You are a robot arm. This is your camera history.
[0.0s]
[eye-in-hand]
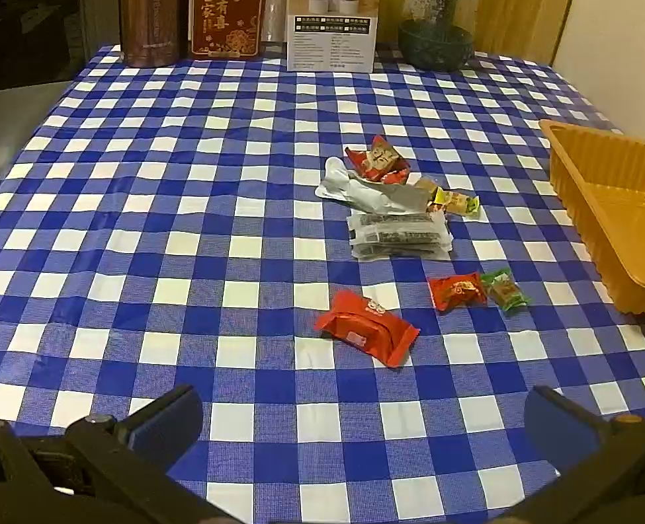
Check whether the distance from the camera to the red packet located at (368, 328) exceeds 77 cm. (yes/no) no
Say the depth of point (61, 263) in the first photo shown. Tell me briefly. Looks like 38.2 cm.
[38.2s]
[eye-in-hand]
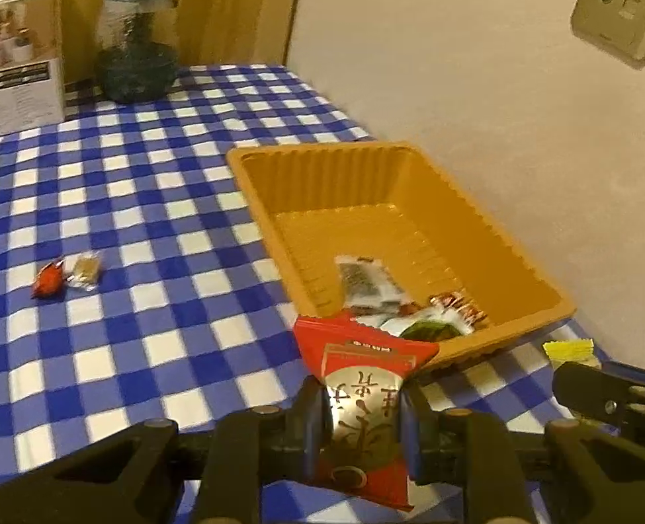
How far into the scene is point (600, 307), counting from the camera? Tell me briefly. Around 40.9 cm.
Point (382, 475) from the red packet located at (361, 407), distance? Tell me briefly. Approximately 2.2 cm.
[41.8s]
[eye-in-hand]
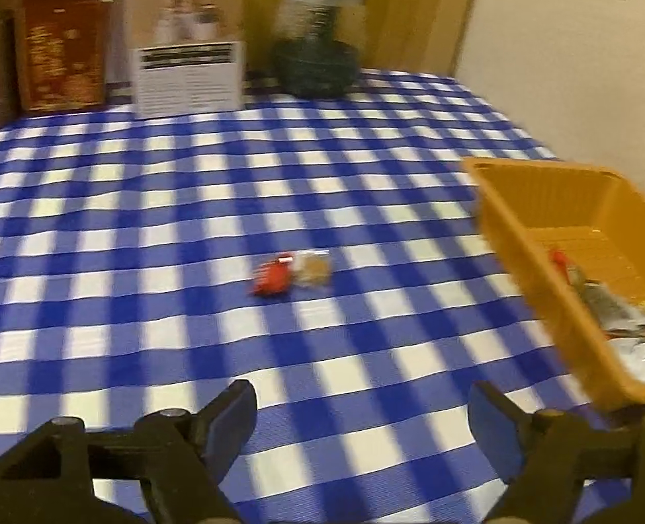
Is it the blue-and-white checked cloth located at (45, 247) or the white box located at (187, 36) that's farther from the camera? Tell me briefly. That's the white box.
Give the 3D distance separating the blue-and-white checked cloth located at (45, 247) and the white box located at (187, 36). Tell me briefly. They're about 29.2 cm apart.
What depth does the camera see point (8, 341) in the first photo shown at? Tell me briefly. That's 31.8 cm.
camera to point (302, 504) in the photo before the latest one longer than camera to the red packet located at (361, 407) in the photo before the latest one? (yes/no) yes
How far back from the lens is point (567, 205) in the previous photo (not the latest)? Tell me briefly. I'd estimate 42.3 cm.
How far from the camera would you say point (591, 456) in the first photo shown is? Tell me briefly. About 7.2 cm.
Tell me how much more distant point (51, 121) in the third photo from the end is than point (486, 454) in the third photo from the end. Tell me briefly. By about 27.0 cm.
